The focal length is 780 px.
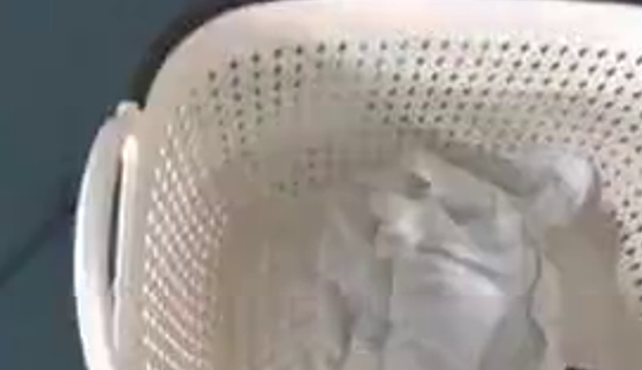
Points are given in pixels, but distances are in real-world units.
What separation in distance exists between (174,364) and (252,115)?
16.5 centimetres

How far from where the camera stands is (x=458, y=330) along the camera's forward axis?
1.760 feet

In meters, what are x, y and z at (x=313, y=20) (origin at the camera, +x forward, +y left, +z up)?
(0.463, 0.003, 0.096)

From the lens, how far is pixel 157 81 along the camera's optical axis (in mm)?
434

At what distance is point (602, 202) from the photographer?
22.79 inches

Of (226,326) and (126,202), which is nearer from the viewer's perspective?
(126,202)

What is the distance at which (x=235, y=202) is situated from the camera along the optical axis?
0.562 metres

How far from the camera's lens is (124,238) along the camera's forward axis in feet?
1.305

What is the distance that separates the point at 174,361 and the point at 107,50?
31.9 centimetres

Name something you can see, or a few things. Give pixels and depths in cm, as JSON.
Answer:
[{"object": "white laundry basket", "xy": [501, 145], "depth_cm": 56.5}]

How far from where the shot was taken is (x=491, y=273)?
21.65 inches

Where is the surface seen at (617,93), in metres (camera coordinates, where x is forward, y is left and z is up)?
(0.512, -0.200, 0.061)

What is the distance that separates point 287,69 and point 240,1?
0.197 feet

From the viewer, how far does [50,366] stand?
1.866 feet

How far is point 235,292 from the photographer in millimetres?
560

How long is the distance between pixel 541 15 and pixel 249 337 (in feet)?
0.956
